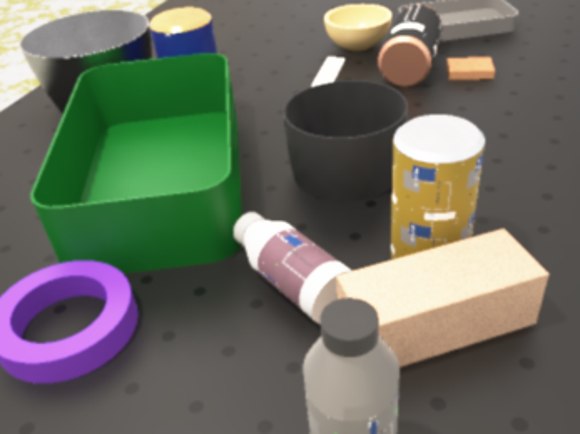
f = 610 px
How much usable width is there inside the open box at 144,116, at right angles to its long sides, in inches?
6.5
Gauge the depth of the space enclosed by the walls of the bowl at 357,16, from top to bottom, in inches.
1.6
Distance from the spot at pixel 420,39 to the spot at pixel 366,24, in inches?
7.6
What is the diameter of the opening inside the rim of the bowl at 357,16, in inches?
3.4
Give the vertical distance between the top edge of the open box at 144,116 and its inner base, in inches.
3.0
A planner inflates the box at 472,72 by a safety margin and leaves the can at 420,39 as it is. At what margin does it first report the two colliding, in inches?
0.7
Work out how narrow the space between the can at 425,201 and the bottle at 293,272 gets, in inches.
2.0
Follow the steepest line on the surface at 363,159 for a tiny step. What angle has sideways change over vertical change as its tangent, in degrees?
2
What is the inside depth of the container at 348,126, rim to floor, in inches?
2.7
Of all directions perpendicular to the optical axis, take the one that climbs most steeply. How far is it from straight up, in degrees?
37
